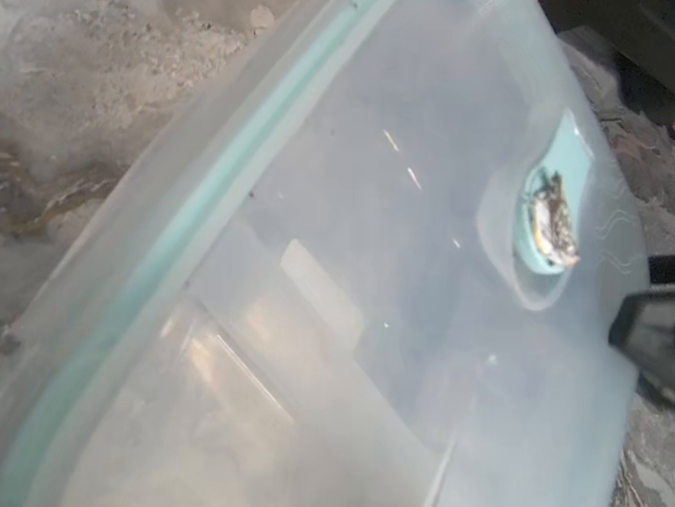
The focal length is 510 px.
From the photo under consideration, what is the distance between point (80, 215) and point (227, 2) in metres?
0.088

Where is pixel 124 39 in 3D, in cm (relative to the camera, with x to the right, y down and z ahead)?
(-6.2, -5.9, 14.2)

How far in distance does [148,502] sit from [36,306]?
2.36 inches

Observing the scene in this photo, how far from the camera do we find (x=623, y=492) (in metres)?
0.329

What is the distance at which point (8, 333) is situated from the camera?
109 millimetres

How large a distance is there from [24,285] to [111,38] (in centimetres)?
7.2

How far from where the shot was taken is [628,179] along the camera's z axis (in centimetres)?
39.0

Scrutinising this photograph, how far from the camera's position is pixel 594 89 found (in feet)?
1.218

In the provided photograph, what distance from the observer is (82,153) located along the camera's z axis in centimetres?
12.8

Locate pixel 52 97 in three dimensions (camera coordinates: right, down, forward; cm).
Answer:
(-7.5, -3.9, 12.4)

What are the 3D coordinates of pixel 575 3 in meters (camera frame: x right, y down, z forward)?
(0.099, -0.103, 0.270)

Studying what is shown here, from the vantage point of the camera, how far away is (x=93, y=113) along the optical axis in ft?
0.433

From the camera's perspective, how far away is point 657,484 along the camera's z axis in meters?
0.362

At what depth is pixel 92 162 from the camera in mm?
130

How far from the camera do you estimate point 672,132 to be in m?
0.458
